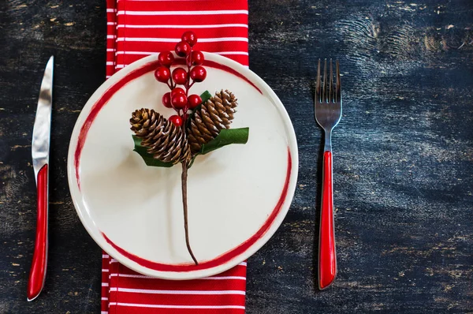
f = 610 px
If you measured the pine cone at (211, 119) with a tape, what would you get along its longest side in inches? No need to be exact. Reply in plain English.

I'd put the pine cone at (211, 119) at 2 inches.

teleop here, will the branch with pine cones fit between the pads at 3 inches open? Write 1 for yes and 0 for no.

0

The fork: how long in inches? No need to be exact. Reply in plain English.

Approximately 8 inches.

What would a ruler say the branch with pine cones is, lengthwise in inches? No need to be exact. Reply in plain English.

7 inches or so.

